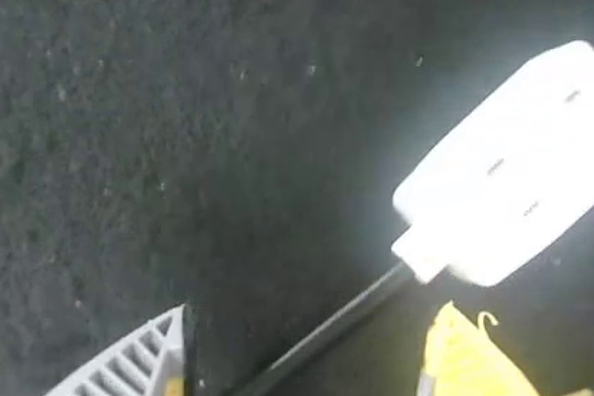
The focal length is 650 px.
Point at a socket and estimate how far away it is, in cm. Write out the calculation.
Position in the image: (529, 166)
Opposite edges: (465, 118), (566, 230)
Apparent span = √((566 − 465)² + (230 − 118)²) = 151 px
Real span ≈ 3.2 cm
Distance from the camera = focal length × real span / apparent span = 650 × 3.2 / 151 = 13.8 cm
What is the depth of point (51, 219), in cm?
14.3
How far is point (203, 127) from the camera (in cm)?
14.9
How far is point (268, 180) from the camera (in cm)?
15.0
